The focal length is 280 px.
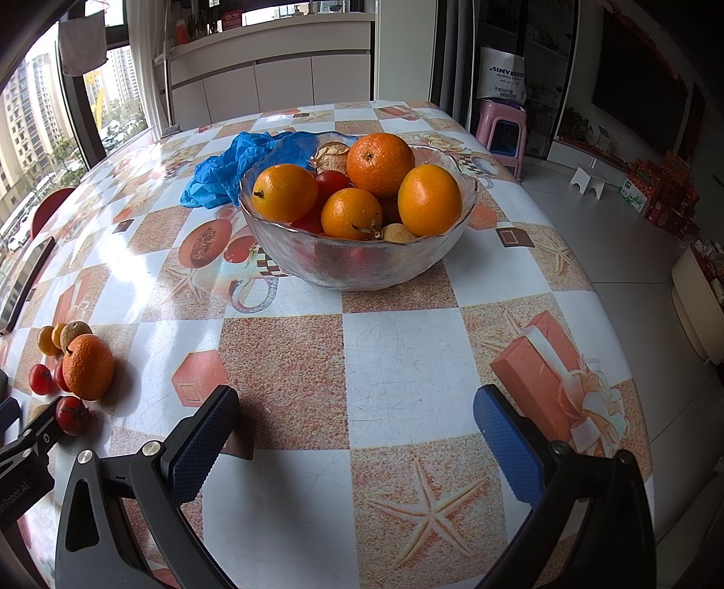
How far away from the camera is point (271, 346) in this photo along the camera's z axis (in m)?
0.14

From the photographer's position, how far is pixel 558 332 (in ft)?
0.44

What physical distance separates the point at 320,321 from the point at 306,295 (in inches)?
0.77

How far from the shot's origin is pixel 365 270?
0.392 ft

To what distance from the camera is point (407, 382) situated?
0.12 metres

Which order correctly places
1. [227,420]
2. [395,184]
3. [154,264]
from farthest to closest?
[154,264], [395,184], [227,420]

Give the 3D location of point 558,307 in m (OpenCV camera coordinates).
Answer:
(0.130, 0.000, 0.145)

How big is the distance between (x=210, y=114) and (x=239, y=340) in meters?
1.62

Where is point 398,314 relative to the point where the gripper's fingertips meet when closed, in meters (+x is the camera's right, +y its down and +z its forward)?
(0.022, -0.033, 0.017)

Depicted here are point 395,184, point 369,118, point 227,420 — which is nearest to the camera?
point 227,420

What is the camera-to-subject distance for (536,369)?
0.404 feet

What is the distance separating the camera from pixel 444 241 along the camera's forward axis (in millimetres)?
120

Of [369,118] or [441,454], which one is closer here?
[441,454]

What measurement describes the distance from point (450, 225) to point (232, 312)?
0.12 metres

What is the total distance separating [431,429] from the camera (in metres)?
0.11

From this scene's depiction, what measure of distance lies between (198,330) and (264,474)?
0.283 ft

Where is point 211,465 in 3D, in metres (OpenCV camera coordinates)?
(-0.049, 0.054, 0.074)

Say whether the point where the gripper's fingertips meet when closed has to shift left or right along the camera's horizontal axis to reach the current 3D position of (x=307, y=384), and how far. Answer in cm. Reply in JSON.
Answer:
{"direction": "left", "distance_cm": 2.4}

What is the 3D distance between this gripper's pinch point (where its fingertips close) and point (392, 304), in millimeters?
47

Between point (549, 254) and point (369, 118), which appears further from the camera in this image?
point (369, 118)

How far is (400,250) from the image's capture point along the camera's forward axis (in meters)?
0.11

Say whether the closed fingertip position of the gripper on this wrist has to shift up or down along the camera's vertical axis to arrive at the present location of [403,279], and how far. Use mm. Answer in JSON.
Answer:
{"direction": "up", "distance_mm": 50}

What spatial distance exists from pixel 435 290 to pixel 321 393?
8.6 centimetres

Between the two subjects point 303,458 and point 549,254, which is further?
point 549,254

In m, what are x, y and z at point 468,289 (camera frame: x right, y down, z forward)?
(0.067, -0.011, 0.156)

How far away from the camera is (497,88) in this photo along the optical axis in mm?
969

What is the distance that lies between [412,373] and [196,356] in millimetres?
111
